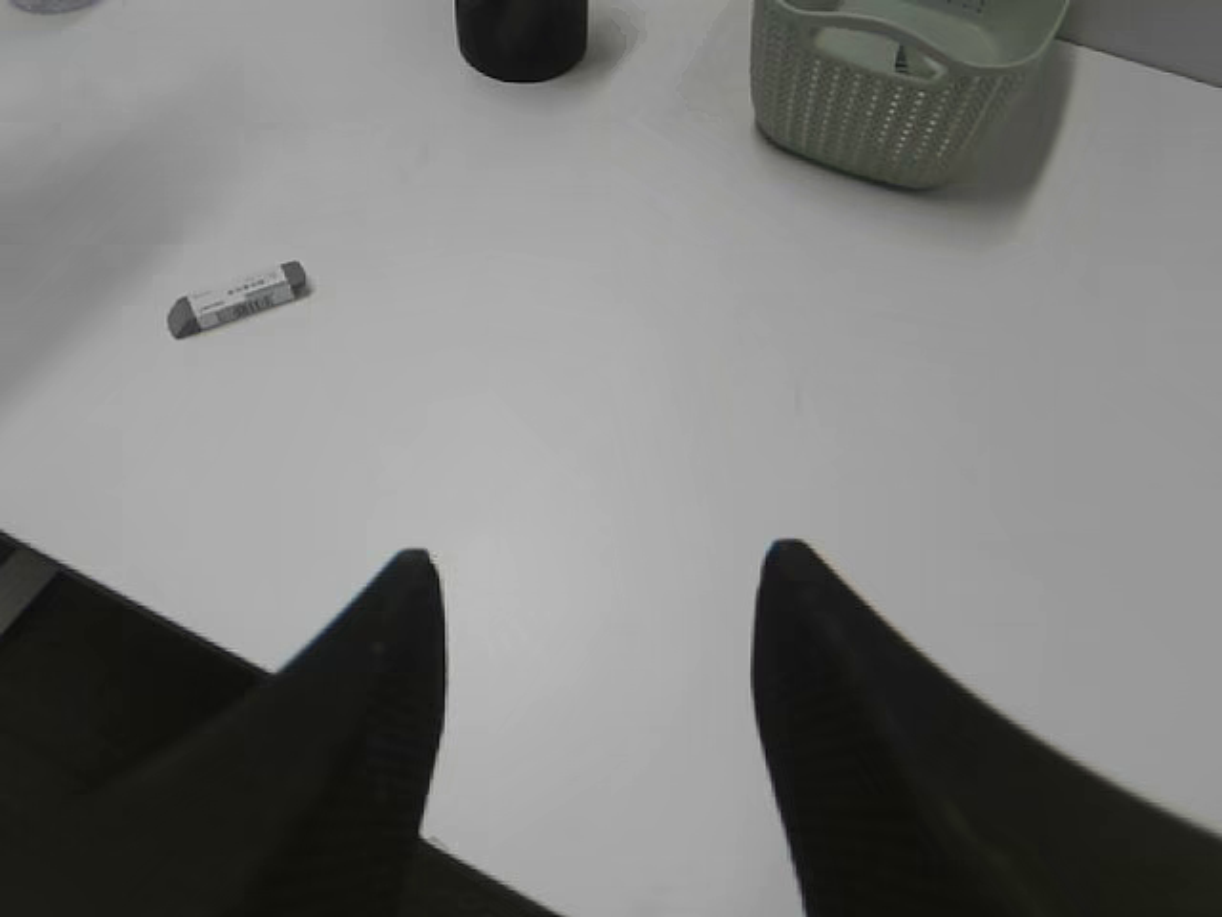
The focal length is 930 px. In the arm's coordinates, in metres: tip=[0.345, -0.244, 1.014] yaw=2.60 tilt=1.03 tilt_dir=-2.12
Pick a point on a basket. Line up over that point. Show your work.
Basket: pixel (888, 115)
Where the gripper would land: (592, 899)
Offset right in the picture ≈ 0.151 m
Offset up in the picture ≈ 0.344 m
Picture right, in the arm's axes = (cos(yaw), sin(yaw)) = (cos(2.60), sin(2.60)) = (-0.857, 0.516)
Picture up, in the arm's axes = (-sin(yaw), cos(yaw)) = (-0.516, -0.857)
Move = offset right × picture right + offset up × picture up = 0.151 × (-0.857, 0.516) + 0.344 × (-0.516, -0.857) = (-0.307, -0.217) m
Target = tip + move = (0.345, -0.244) + (-0.307, -0.217) = (0.038, -0.461) m
Distance to move = √((-0.307)² + (-0.217)²) = 0.376 m
Already lined up (within 0.02 m)? 0.376 ≥ 0.02, so no
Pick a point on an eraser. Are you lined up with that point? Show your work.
Eraser: pixel (239, 298)
Where the gripper would land: (592, 899)
Offset right in the picture ≈ -0.162 m
Offset up in the picture ≈ 0.252 m
Picture right, in the arm's axes = (cos(yaw), sin(yaw)) = (cos(2.60), sin(2.60)) = (-0.857, 0.516)
Picture up, in the arm's axes = (-sin(yaw), cos(yaw)) = (-0.516, -0.857)
Move = offset right × picture right + offset up × picture up = -0.162 × (-0.857, 0.516) + 0.252 × (-0.516, -0.857) = (0.009, -0.300) m
Target = tip + move = (0.345, -0.244) + (0.009, -0.300) = (0.354, -0.544) m
Distance to move = √(0.009² + (-0.300)²) = 0.300 m
Lined up (within 0.02 m)? 0.300 ≥ 0.02, so no
